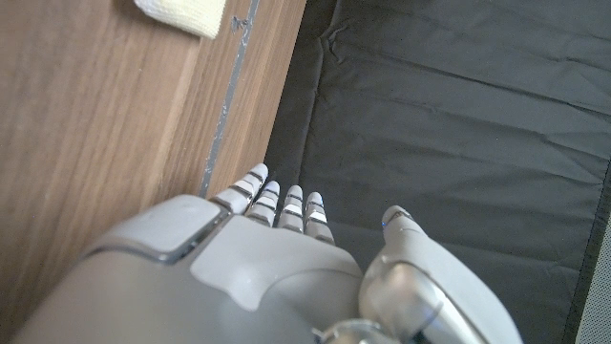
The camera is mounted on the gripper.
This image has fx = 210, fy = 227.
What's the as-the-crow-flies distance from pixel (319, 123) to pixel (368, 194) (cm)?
The distance separating pixel (319, 123) and pixel (368, 194) is roughly 19.3 centimeters.
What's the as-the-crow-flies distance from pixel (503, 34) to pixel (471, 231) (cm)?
The distance separating pixel (503, 34) and pixel (471, 231) is roughly 44.7 centimeters.
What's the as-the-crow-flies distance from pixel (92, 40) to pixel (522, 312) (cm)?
The distance separating pixel (92, 40) and pixel (522, 312) is roughly 85.4 centimeters.
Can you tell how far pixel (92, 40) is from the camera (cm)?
The camera depth at pixel (92, 40) is 9.6 centimeters.
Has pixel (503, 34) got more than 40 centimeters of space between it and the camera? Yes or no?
yes
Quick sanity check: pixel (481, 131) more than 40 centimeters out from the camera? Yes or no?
yes
